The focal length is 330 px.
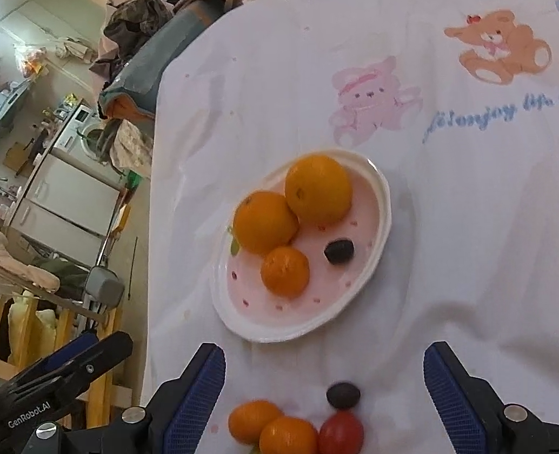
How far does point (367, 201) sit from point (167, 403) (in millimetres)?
237

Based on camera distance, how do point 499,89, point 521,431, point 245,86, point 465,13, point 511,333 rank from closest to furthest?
1. point 521,431
2. point 511,333
3. point 499,89
4. point 465,13
5. point 245,86

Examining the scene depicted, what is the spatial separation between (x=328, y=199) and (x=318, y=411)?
167 mm

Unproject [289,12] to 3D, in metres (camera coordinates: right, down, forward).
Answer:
(0.005, -0.450, 0.591)

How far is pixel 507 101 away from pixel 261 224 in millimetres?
248

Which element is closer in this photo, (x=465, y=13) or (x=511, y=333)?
(x=511, y=333)

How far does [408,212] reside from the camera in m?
0.24

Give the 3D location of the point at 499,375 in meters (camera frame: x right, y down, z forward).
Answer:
(0.126, 0.085, 0.147)

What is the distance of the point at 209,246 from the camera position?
0.38m

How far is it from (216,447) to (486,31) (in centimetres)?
50.8

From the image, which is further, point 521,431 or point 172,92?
point 172,92

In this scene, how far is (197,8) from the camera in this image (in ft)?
2.52

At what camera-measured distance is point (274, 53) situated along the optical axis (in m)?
0.53

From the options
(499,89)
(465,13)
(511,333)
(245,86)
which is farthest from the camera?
(245,86)

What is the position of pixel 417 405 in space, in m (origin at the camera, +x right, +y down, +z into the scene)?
(0.084, 0.111, 0.172)

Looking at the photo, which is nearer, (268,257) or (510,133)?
(510,133)

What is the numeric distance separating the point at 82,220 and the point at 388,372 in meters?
2.60

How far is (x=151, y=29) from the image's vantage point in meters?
0.72

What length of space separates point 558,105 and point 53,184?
2.76m

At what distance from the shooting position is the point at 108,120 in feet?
2.79

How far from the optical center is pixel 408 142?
0.916 feet

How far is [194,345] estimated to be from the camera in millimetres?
316

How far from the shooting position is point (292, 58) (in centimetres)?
48.6
